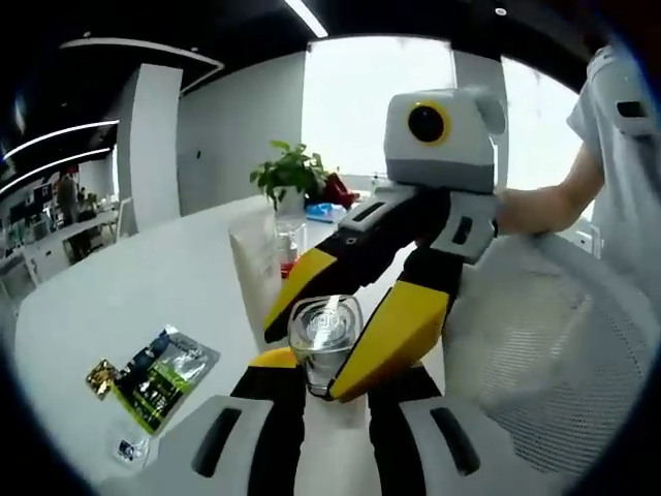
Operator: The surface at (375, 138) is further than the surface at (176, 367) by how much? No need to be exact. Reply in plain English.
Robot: Something like 1981 millimetres.
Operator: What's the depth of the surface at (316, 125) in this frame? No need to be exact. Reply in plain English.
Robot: 2258 millimetres from the camera.
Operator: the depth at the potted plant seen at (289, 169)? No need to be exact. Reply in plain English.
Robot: The potted plant seen at (289, 169) sits about 918 millimetres away.
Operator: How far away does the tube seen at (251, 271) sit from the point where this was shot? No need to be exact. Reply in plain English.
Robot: Around 151 millimetres.
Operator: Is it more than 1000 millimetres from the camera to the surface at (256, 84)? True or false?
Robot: true
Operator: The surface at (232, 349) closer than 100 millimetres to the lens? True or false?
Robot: false
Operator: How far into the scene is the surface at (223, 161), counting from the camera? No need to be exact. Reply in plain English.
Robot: Its depth is about 2601 millimetres.
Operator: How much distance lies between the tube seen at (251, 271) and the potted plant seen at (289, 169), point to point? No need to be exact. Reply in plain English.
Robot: Looks like 860 millimetres.
